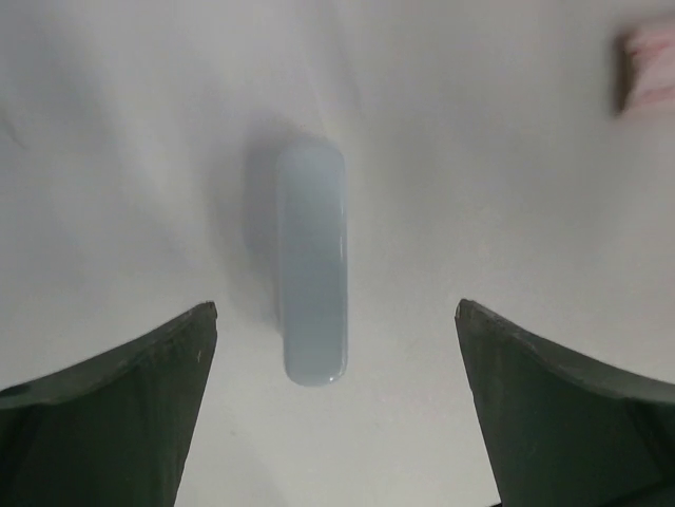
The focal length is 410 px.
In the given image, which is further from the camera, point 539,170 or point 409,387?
point 409,387

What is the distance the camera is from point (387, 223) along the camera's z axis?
0.219 metres

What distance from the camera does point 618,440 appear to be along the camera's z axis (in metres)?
0.067

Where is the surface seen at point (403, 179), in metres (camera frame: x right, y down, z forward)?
(0.032, -0.040, 0.214)

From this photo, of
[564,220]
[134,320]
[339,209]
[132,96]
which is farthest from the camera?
[564,220]

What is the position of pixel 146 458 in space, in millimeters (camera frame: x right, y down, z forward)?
(-45, 46, 94)

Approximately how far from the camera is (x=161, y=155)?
194 millimetres

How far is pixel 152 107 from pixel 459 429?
253mm

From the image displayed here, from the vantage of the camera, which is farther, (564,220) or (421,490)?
(421,490)

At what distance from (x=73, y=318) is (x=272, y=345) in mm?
102

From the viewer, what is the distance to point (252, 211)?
207 millimetres

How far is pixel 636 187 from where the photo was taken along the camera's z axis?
23.5 cm

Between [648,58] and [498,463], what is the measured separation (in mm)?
225

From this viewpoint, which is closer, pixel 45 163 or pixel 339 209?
pixel 339 209

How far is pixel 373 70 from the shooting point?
0.198m

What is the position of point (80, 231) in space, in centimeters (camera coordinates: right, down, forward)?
(-12.6, -1.2, 19.7)

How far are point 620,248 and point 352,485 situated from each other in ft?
0.722

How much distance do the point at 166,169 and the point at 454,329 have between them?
0.178 m

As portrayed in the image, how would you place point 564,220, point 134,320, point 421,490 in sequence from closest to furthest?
point 134,320 < point 564,220 < point 421,490

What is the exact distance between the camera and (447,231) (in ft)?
0.738

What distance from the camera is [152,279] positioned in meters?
0.208

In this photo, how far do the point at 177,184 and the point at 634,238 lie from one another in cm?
25.9

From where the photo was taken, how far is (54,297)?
0.666 feet
